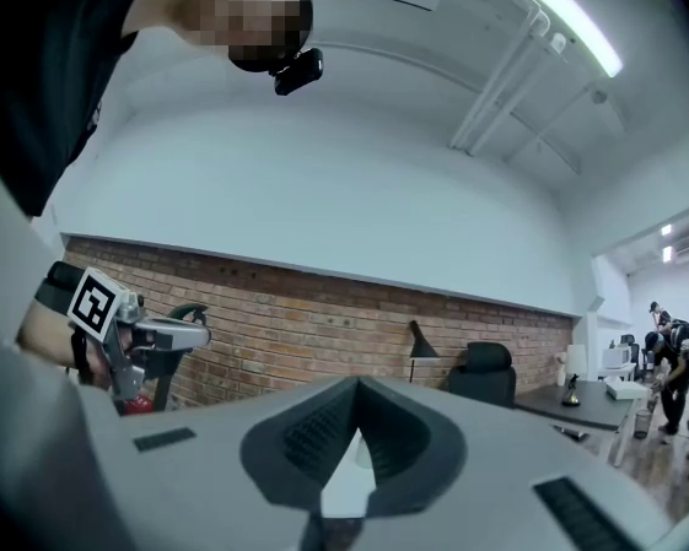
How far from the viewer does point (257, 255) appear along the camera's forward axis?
861 mm

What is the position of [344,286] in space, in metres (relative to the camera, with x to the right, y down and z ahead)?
(0.000, 0.060, 1.015)

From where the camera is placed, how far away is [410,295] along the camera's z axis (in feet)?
3.44

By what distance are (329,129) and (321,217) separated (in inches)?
32.68

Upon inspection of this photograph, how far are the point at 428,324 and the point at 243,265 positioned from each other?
3.639 feet

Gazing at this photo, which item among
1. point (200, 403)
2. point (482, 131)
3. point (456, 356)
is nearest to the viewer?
point (200, 403)

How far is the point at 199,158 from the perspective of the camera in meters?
1.01

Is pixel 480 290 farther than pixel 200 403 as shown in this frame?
Yes

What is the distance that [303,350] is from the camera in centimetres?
89.1

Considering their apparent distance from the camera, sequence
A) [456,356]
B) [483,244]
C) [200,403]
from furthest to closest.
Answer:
[483,244] → [456,356] → [200,403]

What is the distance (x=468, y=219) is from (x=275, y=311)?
137.1cm

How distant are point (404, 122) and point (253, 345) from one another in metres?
2.10

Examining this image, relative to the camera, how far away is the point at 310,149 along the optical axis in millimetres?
1117

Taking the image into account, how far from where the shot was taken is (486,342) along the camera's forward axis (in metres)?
0.94

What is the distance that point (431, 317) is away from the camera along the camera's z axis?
1.02m

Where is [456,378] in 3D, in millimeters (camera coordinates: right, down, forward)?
(609, 565, 835)

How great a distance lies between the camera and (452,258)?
3.294 feet

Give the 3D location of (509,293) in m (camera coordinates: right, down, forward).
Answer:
(1.115, 0.116, 0.997)

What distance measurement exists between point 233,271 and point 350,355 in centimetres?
78.2

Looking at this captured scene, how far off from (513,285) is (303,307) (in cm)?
141.6

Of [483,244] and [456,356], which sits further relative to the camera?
[483,244]

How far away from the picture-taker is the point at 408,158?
1.22 m

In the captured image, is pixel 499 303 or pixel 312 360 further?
pixel 499 303
